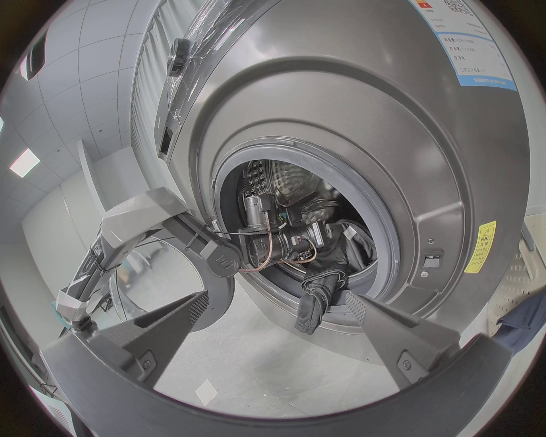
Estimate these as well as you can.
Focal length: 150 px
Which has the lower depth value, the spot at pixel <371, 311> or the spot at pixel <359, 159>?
spot at pixel <371, 311>
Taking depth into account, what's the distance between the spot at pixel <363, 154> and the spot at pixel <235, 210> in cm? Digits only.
28
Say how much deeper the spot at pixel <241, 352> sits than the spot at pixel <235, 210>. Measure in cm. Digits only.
16
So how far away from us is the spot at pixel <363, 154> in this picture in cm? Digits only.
10
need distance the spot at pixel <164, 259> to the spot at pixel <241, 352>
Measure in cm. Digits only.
52
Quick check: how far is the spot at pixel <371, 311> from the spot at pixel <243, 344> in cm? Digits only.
70
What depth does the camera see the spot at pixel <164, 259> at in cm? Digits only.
31
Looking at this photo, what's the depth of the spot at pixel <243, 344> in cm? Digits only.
52
